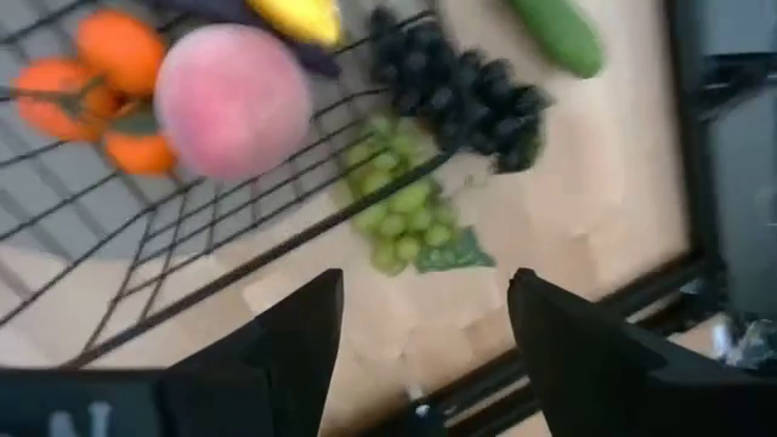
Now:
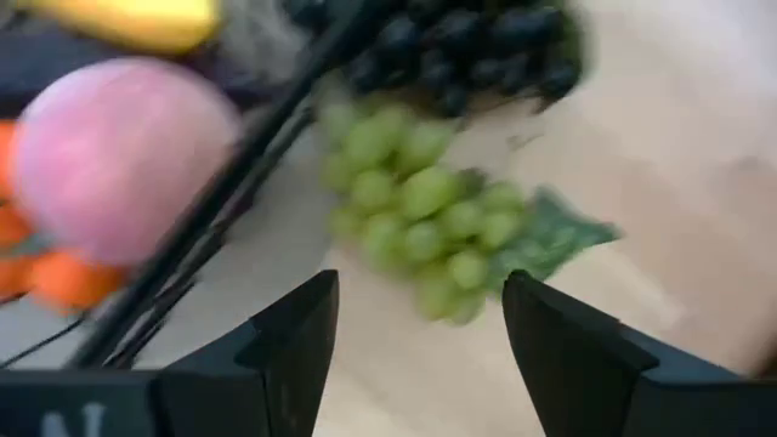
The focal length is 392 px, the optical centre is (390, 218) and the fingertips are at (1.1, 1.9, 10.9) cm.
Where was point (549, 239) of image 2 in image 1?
[461, 254]
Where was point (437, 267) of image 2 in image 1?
[391, 241]
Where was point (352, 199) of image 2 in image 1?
[364, 186]
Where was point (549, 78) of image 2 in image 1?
[510, 159]
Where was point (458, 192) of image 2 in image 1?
[425, 202]
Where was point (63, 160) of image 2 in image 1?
[213, 111]
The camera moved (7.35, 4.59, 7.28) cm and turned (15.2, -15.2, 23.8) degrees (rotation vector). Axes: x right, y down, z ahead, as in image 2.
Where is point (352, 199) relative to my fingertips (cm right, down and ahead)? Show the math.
Match in image 1: (364, 186)
Lens distortion: small
With the camera's turn undone = (364, 186) rotated by (-15.2, 15.2, -23.8) degrees = (478, 280)
Parallax in x = 478 - 352 = 126 px
Pixels from centre = 478 - 390 = 88 px
Depth = (focal length * move right - pixels from centre * move ahead) / parallax = (392 * 7.35 - 88 * 7.28) / 126 = (2881.2 - 640.64) / 126 = 2240.56 / 126 = 17.8 cm
Right of the camera = (x - centre x) * depth / focal length = (352 - 390) * 17.8 / 392 = -1.7 cm
Down from the camera = (y - centre y) * depth / focal length = (199 - 218) * 17.8 / 392 = -0.9 cm
From the fingertips = (right, down, depth) - fingertips = (-1.7, -0.9, 17.8) - (1.1, 1.9, 10.9) = (-2.8, -2.8, 6.9) cm
Is that point where the fingertips would close? no
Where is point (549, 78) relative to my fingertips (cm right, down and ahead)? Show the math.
Match in image 1: (510, 159)
Lens distortion: small
With the camera's turn undone = (510, 159) rotated by (-15.2, 15.2, -23.8) degrees = (613, 190)
Parallax in y = 190 - 78 = 112 px
Pixels from centre = 190 - 218 = -28 px
Depth = (focal length * move down - pixels from centre * move ahead) / parallax = (392 * 4.59 - (-28) * 7.28) / 112 = (1799.28 - (-203.84)) / 112 = 2003.12 / 112 = 17.9 cm
Right of the camera = (x - centre x) * depth / focal length = (549 - 390) * 17.9 / 392 = 7.3 cm
Down from the camera = (y - centre y) * depth / focal length = (78 - 218) * 17.9 / 392 = -6.4 cm
From the fingertips = (right, down, depth) - fingertips = (7.3, -6.4, 17.9) - (1.1, 1.9, 10.9) = (6.2, -8.3, 7.0) cm
Is that point where the fingertips would close? no
